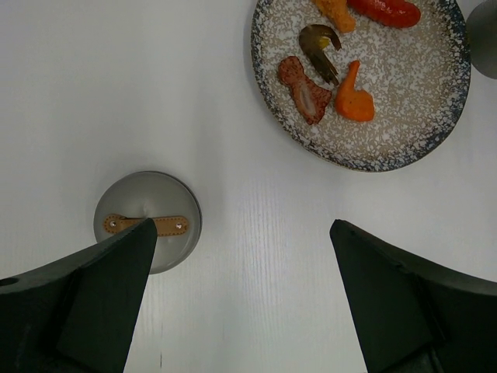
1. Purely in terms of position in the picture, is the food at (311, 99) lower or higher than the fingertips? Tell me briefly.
In the picture, the food at (311, 99) appears higher than the fingertips.
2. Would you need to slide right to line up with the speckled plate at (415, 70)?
yes
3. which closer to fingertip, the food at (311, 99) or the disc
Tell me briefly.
That would be the disc.
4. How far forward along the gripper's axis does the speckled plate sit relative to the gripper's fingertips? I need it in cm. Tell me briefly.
27.0 centimeters.
